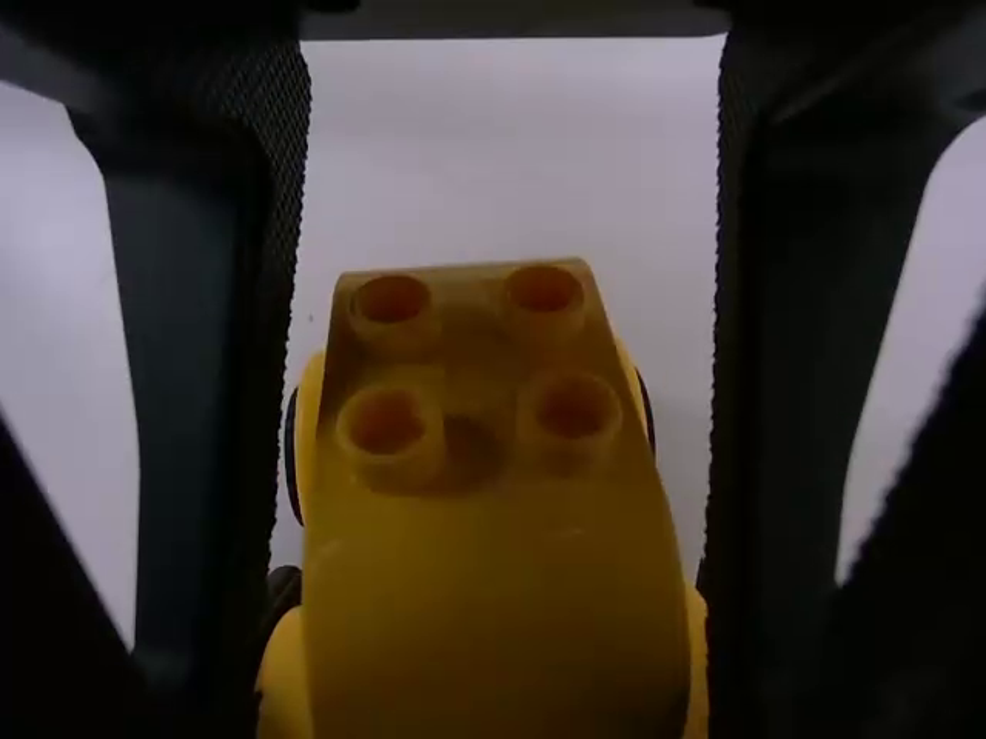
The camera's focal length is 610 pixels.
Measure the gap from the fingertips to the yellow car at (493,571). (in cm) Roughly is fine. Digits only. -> 4
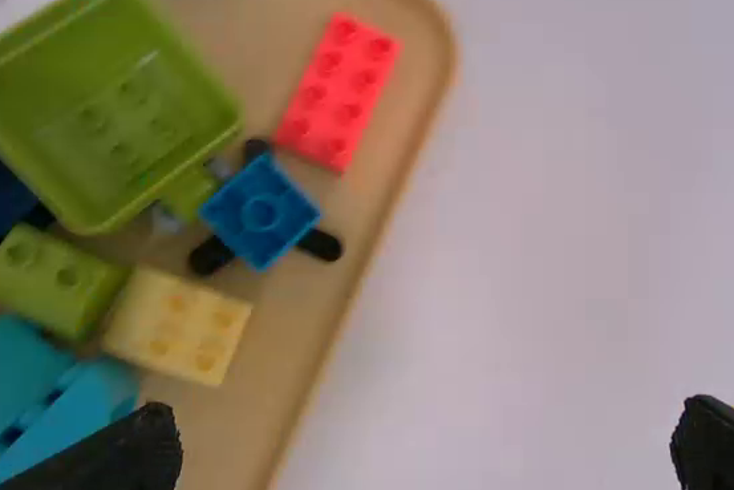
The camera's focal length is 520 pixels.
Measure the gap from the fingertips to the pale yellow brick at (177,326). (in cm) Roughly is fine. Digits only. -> 13
